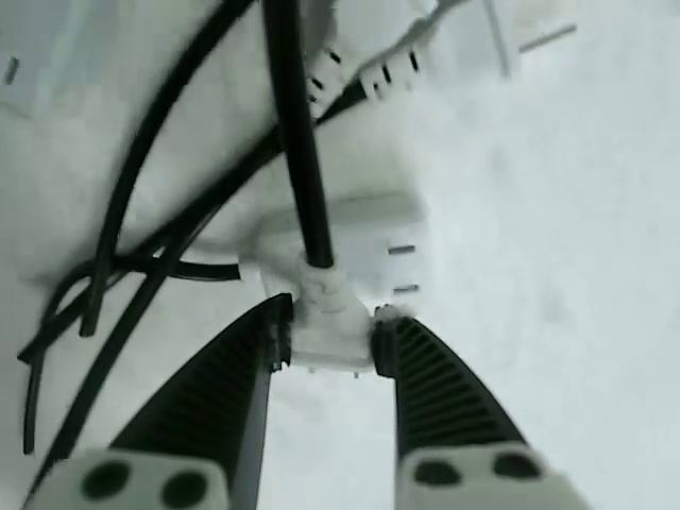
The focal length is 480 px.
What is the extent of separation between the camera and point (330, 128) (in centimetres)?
13.6

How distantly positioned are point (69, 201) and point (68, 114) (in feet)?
0.084

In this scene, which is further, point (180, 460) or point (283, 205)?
point (283, 205)

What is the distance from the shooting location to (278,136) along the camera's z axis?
5.30 inches

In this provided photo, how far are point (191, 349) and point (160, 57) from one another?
9.3 centimetres

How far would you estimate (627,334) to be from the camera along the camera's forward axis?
6.44 inches

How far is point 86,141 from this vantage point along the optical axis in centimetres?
13.6

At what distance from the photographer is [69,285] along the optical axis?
153 millimetres

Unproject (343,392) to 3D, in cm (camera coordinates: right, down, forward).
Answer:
(0.3, 5.1, 17.2)

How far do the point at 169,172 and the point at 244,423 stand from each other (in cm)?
8.1

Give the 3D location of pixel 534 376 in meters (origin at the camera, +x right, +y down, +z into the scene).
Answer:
(0.071, 0.045, 0.170)

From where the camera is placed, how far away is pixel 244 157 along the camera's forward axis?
13.8 cm

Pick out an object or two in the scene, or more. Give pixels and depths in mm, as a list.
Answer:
- slotted block (373,239): 129 mm
- white plug (320,292): 117 mm

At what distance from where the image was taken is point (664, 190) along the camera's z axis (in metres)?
0.144

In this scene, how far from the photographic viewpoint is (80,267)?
151mm

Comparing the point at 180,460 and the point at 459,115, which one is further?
the point at 459,115

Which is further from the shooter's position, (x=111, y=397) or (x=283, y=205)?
(x=111, y=397)

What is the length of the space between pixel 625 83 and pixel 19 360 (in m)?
0.201
